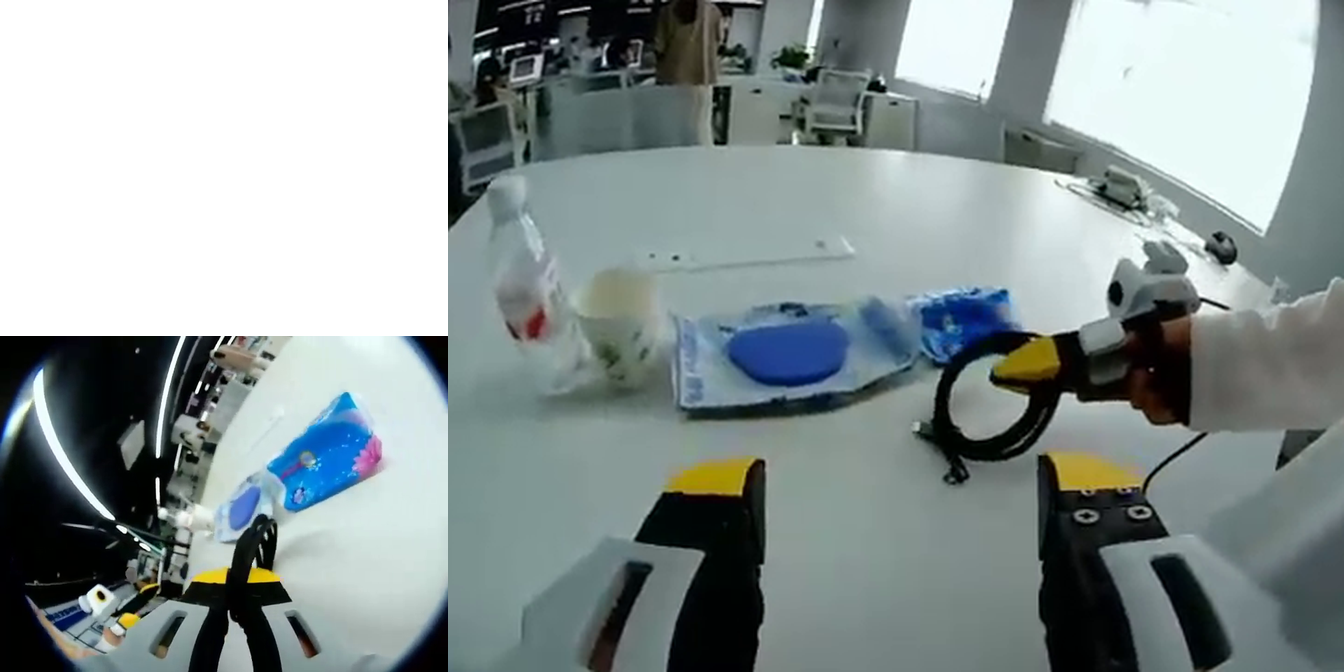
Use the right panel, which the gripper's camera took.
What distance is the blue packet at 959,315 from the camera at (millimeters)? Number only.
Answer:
416
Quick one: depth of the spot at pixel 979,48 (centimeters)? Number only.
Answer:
270.2
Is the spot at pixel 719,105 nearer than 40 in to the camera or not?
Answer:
no
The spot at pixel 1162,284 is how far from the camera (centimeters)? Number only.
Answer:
25.1
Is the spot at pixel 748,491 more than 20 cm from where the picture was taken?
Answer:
no
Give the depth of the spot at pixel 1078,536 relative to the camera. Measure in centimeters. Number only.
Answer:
7.2
